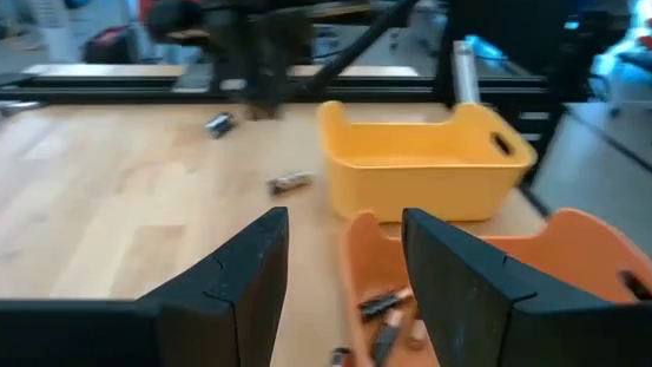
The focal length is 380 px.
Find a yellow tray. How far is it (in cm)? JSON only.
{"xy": [446, 168], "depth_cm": 34.6}
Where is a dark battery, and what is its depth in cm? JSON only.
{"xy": [221, 124], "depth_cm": 53.7}
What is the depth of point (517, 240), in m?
0.313
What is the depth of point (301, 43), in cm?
30.0
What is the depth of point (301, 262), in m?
0.347
